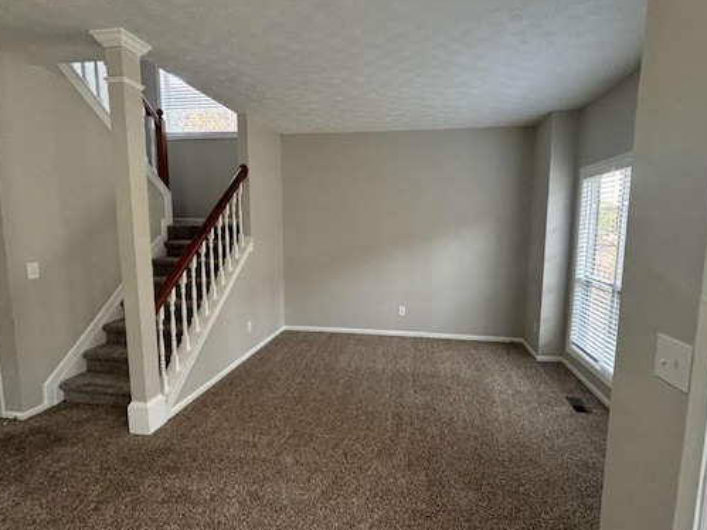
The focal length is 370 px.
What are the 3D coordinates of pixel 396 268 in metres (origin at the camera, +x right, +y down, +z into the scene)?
(0.55, 0.05, 4.78)

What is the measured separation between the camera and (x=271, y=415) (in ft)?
9.36

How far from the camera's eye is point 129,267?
2.49m

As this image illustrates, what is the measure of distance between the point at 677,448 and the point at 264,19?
8.26 ft

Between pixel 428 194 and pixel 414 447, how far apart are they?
9.99ft

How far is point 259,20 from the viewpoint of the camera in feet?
6.79

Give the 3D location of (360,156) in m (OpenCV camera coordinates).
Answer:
(0.10, -1.37, 4.73)

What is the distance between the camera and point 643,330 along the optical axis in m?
1.13

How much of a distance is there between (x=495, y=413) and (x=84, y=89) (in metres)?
4.32

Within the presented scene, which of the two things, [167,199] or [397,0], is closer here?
[397,0]

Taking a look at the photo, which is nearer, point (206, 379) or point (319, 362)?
point (206, 379)

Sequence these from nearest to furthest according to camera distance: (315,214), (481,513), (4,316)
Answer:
(481,513) < (4,316) < (315,214)

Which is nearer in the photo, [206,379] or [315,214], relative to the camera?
[206,379]

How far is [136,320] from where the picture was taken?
254 centimetres

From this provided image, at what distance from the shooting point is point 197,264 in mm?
3735

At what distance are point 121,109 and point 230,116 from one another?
3.30 meters

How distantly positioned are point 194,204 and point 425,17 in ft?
14.1

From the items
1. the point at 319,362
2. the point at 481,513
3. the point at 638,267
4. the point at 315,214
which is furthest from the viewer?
the point at 315,214

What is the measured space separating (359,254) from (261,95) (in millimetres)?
2239

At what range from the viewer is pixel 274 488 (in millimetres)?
2069

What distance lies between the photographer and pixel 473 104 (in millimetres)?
3482

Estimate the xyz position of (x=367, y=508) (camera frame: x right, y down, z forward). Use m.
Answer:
(0.08, 1.25, 1.91)

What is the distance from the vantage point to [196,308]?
3.23 meters
